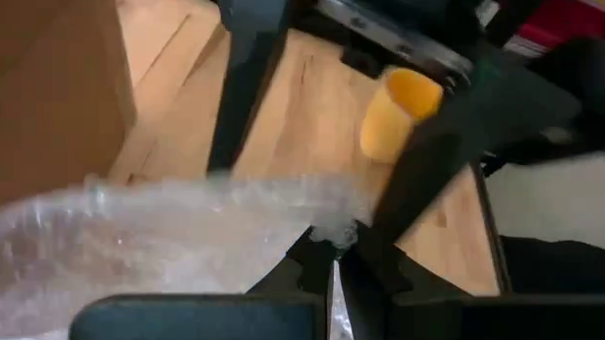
Point x=432, y=255 is at a depth of 0.375 meters.
Point x=542, y=92 has a depth from the camera of 0.105 meters.
Going straight from point x=298, y=150 to point x=138, y=266 covers 0.232 meters.
The distance from the camera to point x=298, y=150 is 0.406 meters.
Measured from the camera, the farther of point x=270, y=96 and point x=39, y=150 is point x=270, y=96.
